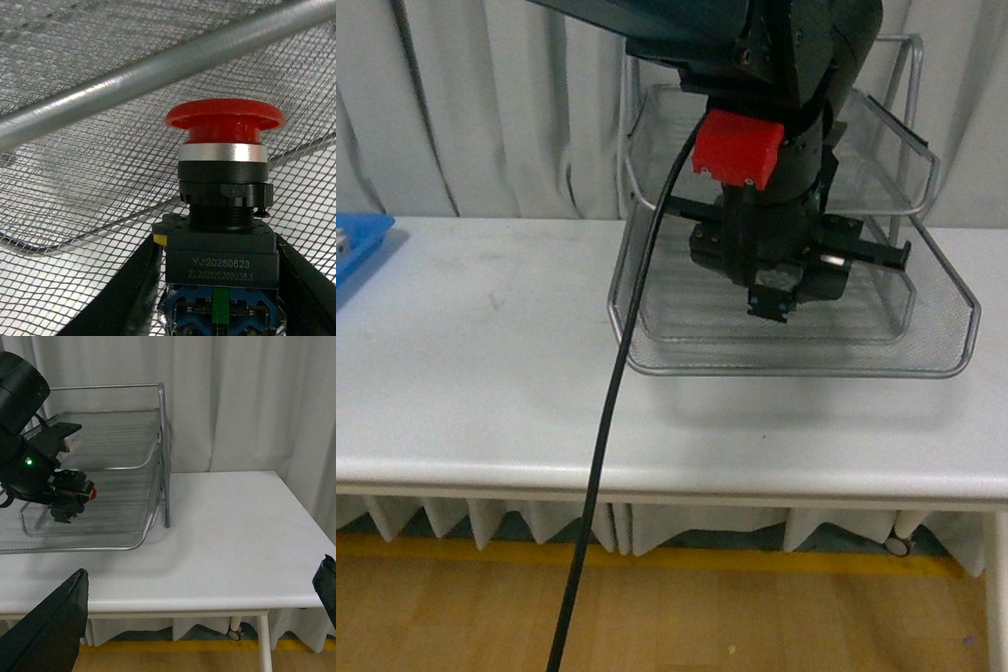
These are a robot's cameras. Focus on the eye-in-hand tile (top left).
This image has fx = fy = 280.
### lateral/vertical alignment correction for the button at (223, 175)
Right by 1 mm, up by 29 mm.

